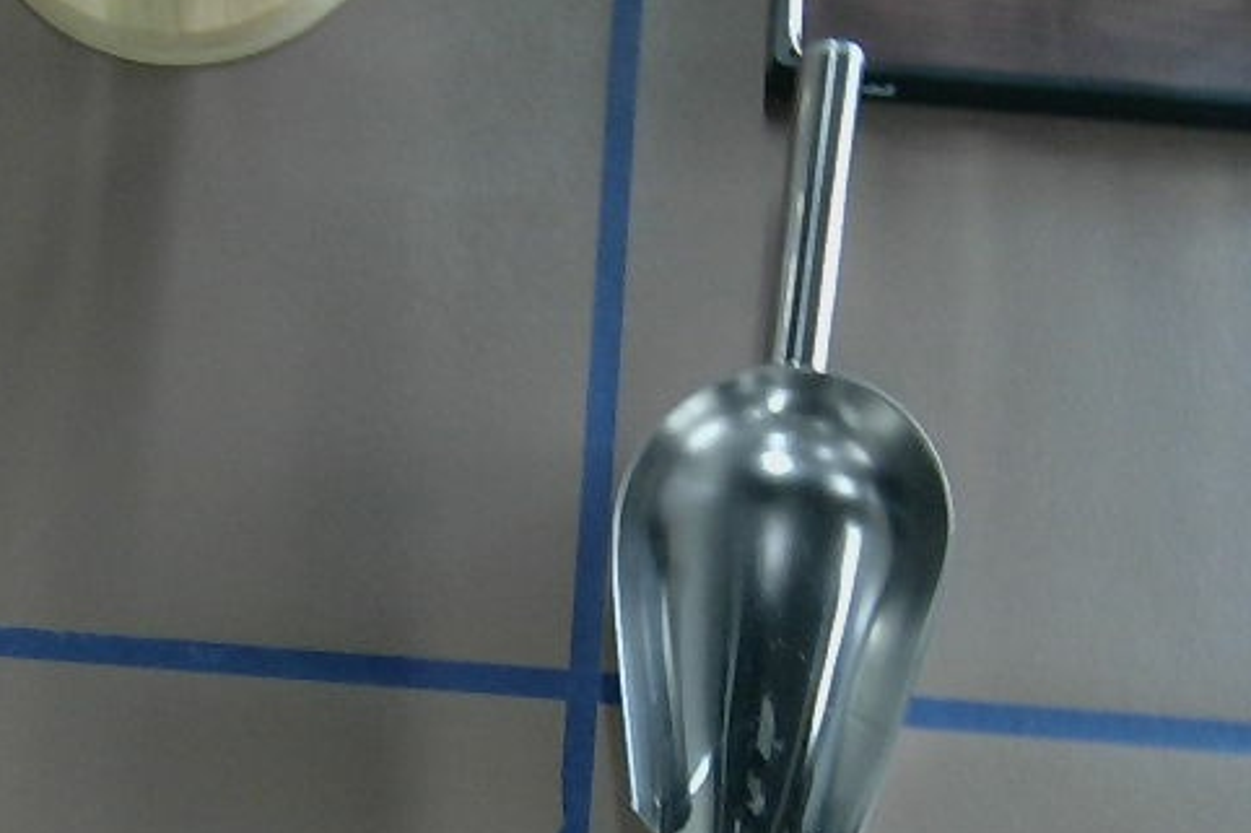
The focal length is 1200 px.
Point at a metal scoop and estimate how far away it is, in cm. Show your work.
Pixel: (782, 611)
Edges: (661, 423), (947, 486)
Size in the image = √((947 - 661)² + (486 - 423)²) = 293 px
Real size ≈ 8.4 cm
Depth = focal length × real size / size in the image = 1200 × 8.4 / 293 = 34.4 cm
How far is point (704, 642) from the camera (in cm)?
35.8
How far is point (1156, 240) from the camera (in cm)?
39.7
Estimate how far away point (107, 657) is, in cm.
38.9
